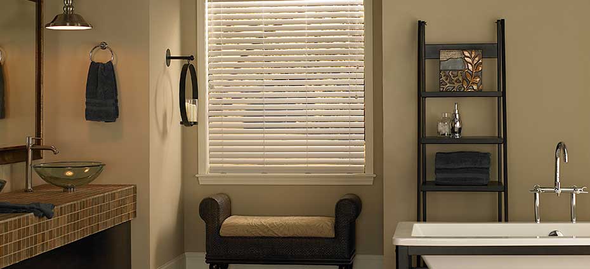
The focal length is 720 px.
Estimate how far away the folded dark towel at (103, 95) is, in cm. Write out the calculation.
Edges: (102, 62), (101, 122)
True span ≈ 37.1 cm
Span in pixels = √((102 − 101)² + (122 − 62)²) = 60 px
Depth = focal length × true span / span in pixels = 720 × 37.1 / 60 = 445.2 cm
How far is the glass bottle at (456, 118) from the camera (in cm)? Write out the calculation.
Edges: (456, 102), (456, 138)
True span ≈ 21.4 cm
Span in pixels = 138 − 102 = 36 px
Depth = focal length × true span / span in pixels = 720 × 21.4 / 36 = 428.0 cm
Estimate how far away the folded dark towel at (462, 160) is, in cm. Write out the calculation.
Edges: (434, 160), (490, 159)
True span ≈ 33.0 cm
Span in pixels = √((490 − 434)² + (160 − 159)²) = 56 px
Depth = focal length × true span / span in pixels = 720 × 33.0 / 56 = 424.3 cm
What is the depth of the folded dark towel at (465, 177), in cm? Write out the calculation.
Edges: (434, 176), (490, 176)
True span ≈ 32.3 cm
Span in pixels = 490 − 434 = 56 px
Depth = focal length × true span / span in pixels = 720 × 32.3 / 56 = 415.3 cm
